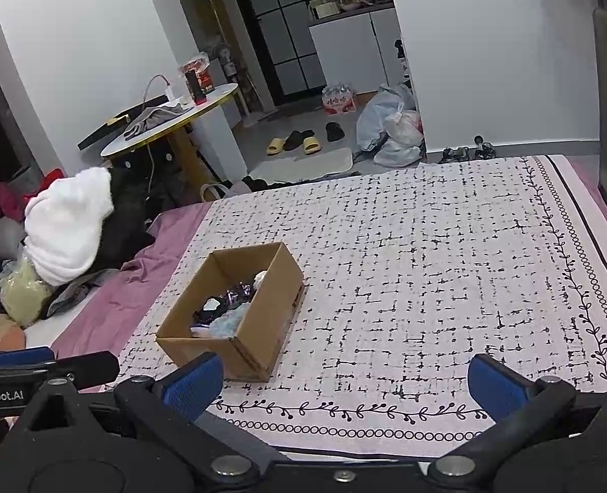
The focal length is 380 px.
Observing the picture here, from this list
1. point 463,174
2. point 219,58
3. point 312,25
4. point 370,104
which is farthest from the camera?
point 219,58

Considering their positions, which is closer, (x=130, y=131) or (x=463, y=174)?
(x=463, y=174)

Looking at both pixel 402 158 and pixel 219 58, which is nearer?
pixel 402 158

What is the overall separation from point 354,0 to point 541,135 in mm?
1940

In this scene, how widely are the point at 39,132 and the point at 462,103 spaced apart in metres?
2.090

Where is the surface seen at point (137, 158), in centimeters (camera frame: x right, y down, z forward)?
(-80.4, -42.5, 168.4)

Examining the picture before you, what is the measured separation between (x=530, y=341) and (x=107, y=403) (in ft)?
1.568

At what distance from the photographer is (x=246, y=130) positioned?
331.3 centimetres

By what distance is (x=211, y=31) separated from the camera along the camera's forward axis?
123.12 inches

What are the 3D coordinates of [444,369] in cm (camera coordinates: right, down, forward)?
(17.3, 15.3, 43.2)

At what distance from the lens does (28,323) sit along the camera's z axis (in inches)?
37.46

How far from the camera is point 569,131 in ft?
4.697

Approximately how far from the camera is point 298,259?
0.725 meters

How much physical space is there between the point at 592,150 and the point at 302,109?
8.038ft

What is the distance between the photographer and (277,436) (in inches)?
17.05

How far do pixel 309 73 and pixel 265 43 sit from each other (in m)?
0.536

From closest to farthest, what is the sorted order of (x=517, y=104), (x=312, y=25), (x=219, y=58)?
(x=517, y=104), (x=312, y=25), (x=219, y=58)

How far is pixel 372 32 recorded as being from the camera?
2.513 meters

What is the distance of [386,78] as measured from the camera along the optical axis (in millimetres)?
2725

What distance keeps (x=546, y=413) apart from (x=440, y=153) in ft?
5.944

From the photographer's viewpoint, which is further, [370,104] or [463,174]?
[370,104]

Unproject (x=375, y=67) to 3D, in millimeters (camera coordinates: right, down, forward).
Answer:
(529, -1393, 2689)

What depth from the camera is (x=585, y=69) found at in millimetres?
1219
